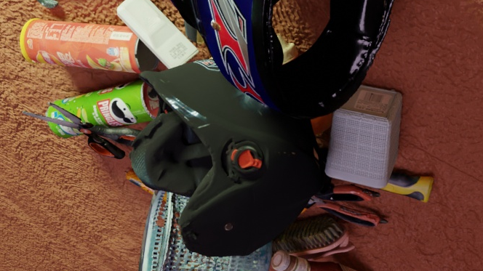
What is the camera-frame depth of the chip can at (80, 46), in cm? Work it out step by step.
Edge pixels: (18, 40), (151, 51)
Physical size parallel to the image plane ~ 20.4 cm
Size in the image = sqrt((151 - 18)**2 + (51 - 40)**2) = 133 px
Focal length ~ 670 px
Distance from the camera = focal length * physical size / size in the image = 670 * 20.4 / 133 = 102.8 cm
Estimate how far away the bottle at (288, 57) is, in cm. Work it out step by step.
Edge pixels: (277, 33), (322, 135)
Physical size parallel to the image plane ~ 15.5 cm
Size in the image = sqrt((322 - 277)**2 + (135 - 33)**2) = 111 px
Distance from the camera = focal length * physical size / size in the image = 670 * 15.5 / 111 = 93.6 cm
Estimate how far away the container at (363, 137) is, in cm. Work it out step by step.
Edge pixels: (372, 86), (357, 184)
Physical size parallel to the image plane ~ 13.7 cm
Size in the image = sqrt((372 - 357)**2 + (184 - 86)**2) = 99 px
Distance from the camera = focal length * physical size / size in the image = 670 * 13.7 / 99 = 92.7 cm
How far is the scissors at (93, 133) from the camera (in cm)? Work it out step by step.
Edge pixels: (23, 111), (130, 145)
Physical size parallel to the image plane ~ 18.5 cm
Size in the image = sqrt((130 - 23)**2 + (145 - 111)**2) = 112 px
Distance from the camera = focal length * physical size / size in the image = 670 * 18.5 / 112 = 110.7 cm
